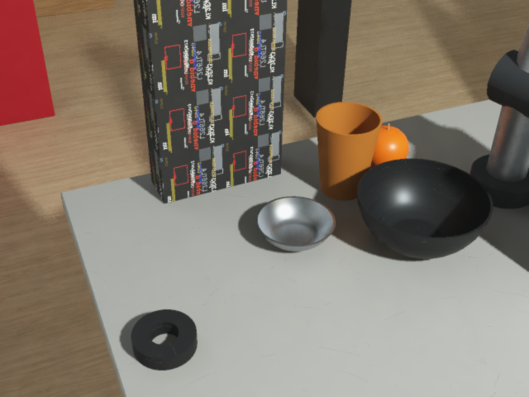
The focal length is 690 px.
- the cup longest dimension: 13.3 centimetres.
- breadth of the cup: 7.5 centimetres.
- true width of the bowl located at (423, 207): 16.6 centimetres.
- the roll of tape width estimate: 6.9 centimetres.
